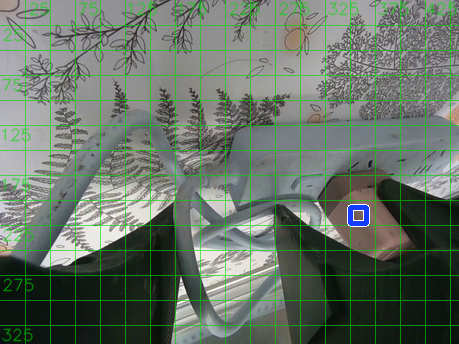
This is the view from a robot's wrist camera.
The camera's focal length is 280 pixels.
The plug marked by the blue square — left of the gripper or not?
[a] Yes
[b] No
b

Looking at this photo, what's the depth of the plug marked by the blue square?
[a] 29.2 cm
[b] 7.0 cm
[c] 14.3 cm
c

